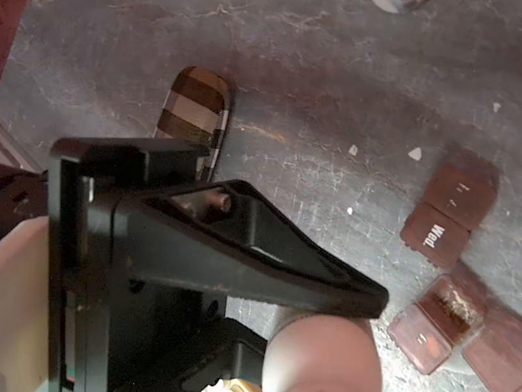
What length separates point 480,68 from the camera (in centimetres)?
28.1

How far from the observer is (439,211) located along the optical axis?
26.8 cm

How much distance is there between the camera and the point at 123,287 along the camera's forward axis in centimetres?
13.9

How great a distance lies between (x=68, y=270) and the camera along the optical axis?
5.57 inches

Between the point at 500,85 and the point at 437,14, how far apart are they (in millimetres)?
66

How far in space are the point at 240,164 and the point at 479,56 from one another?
206mm

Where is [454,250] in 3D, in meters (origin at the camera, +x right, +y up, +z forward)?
(0.125, -0.033, 0.262)

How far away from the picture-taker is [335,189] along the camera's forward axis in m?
0.335

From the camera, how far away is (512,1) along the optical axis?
0.894 feet

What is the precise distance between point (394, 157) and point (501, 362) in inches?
5.80

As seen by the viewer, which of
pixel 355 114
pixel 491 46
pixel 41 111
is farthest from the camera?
pixel 41 111

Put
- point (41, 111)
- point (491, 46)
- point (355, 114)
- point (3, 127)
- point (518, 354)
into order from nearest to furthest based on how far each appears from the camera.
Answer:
1. point (518, 354)
2. point (491, 46)
3. point (355, 114)
4. point (41, 111)
5. point (3, 127)

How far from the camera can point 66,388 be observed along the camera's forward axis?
0.480ft

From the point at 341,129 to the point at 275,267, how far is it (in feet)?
0.749

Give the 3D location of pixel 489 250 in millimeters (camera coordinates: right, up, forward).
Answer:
(153, -34, 269)

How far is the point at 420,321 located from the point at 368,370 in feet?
0.611

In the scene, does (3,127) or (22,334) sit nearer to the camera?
(22,334)

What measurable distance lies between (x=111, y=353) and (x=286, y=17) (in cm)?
30.4

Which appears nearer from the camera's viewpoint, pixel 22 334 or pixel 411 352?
pixel 22 334

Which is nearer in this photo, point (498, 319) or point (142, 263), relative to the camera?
point (142, 263)

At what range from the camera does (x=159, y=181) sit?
0.153m

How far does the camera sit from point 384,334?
0.305 meters

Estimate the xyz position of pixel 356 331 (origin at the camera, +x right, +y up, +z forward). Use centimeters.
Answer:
(2.7, -3.6, 11.6)
